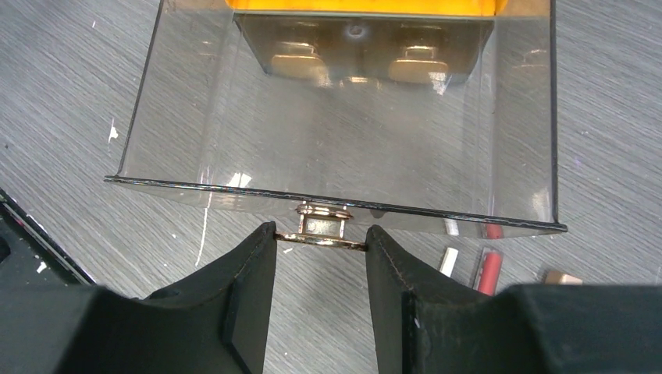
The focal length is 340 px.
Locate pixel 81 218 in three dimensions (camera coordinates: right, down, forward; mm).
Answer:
(-206, 23, 281)

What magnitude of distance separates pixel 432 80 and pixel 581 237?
0.151m

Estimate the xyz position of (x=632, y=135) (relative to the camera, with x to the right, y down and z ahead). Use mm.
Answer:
(217, -40, 237)

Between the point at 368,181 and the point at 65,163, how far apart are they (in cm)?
26.5

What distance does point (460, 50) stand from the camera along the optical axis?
0.222 metres

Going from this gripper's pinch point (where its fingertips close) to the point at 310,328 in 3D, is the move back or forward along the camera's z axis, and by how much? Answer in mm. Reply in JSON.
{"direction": "forward", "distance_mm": 88}

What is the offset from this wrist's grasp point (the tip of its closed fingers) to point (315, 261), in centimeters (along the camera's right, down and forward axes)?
(-0.5, 3.3, 9.8)

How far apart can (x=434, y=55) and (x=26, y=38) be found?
15.42 inches

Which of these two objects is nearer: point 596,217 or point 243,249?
point 243,249

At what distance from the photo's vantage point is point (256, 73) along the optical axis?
11.38 inches

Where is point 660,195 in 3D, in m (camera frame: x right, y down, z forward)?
(0.225, 0.003, 0.226)

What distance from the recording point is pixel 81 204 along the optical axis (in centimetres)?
28.4

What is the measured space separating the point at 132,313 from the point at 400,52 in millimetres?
226

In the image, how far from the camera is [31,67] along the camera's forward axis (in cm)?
32.4

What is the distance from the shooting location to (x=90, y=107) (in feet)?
1.000

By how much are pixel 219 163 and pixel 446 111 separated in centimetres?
18.4

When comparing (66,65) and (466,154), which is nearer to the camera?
(466,154)

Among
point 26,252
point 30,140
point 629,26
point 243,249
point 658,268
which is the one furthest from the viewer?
point 30,140

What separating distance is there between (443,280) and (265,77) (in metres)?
0.249

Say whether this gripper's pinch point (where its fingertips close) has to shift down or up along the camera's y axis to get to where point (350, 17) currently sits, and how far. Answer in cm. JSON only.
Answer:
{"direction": "up", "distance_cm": 12.5}

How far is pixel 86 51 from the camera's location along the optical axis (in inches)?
12.59

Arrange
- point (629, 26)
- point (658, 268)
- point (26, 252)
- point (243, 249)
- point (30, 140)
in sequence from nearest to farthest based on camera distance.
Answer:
point (243, 249)
point (658, 268)
point (629, 26)
point (26, 252)
point (30, 140)

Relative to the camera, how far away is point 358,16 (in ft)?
0.674

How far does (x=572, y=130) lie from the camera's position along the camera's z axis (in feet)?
0.798

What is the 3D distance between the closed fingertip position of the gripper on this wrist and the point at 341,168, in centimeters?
11.7

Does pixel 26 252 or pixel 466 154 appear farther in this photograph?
pixel 26 252

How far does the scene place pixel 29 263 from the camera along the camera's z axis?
0.907 ft
